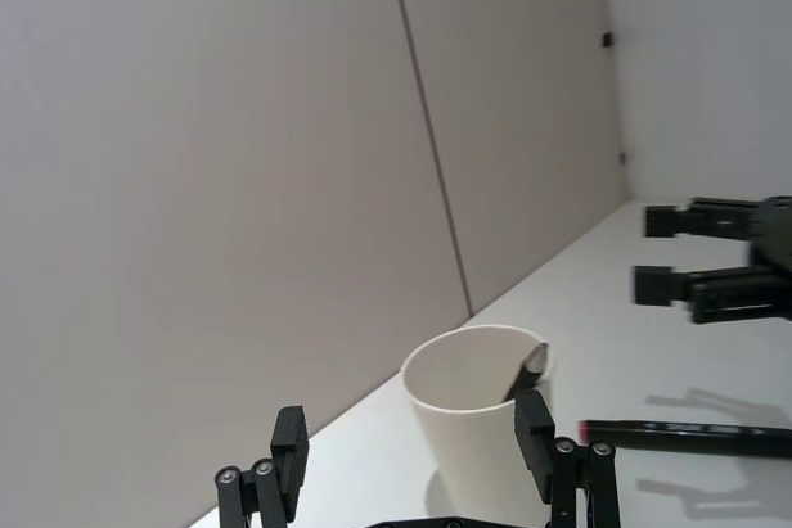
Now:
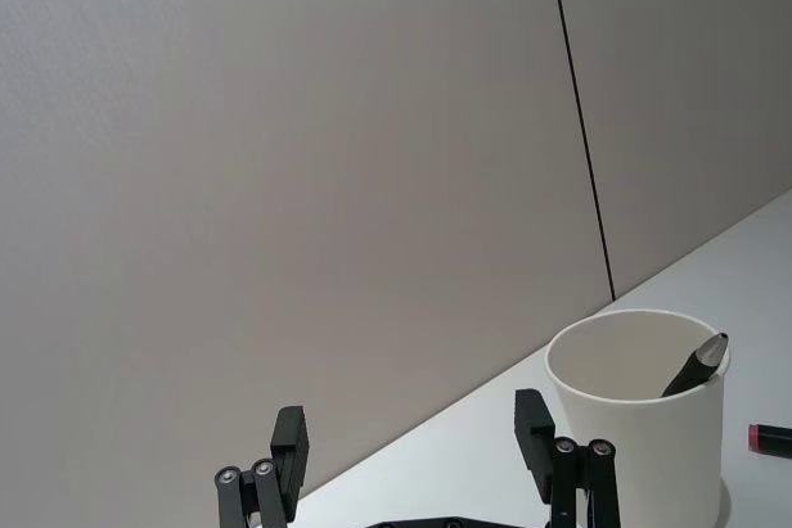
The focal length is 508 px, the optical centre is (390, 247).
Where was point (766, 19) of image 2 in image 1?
[584, 72]
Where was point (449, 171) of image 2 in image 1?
[310, 200]
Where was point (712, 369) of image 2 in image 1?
[537, 375]
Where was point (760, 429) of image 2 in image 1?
[588, 424]
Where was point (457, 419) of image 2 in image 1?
[324, 443]
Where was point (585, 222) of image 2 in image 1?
[441, 247]
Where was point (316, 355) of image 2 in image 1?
[174, 390]
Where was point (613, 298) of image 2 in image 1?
[471, 314]
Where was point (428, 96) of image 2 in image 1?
[288, 127]
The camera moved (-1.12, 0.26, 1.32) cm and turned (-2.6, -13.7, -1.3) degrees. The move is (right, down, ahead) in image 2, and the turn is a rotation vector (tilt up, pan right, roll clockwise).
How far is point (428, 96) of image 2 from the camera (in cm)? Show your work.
In image 1: (288, 127)
Lens distortion: small
With the camera's turn undone = (288, 127) rotated by (2.6, 13.7, 1.3) degrees = (413, 104)
Shift in x = 413 - 428 = -15 px
Pixels from centre = 413 - 390 = 23 px
Depth = (focal length · move right - pixels from centre · move ahead) / shift = (508 · (-1.12) - 23 · 1.32) / (-15) = (-568.96 - 30.36) / (-15) = -599.32 / (-15) = 40.0 cm
